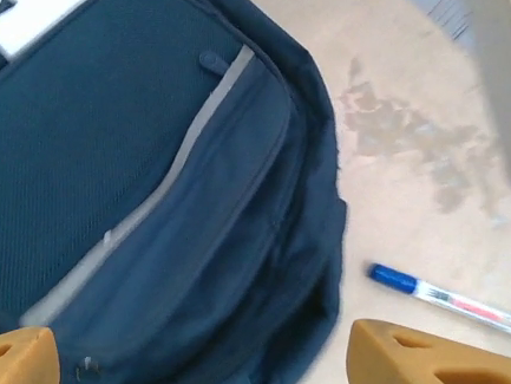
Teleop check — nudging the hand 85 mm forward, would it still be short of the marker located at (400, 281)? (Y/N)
Y
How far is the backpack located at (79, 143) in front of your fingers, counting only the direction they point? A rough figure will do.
~0.17 m
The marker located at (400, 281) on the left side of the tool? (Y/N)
N
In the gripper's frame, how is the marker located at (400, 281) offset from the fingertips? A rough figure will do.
0.14 m to the right, 0.14 m down, 0.20 m forward
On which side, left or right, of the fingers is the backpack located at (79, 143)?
left
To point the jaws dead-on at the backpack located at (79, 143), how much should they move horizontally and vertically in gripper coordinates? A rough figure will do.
0.07 m to the left, 0.02 m down
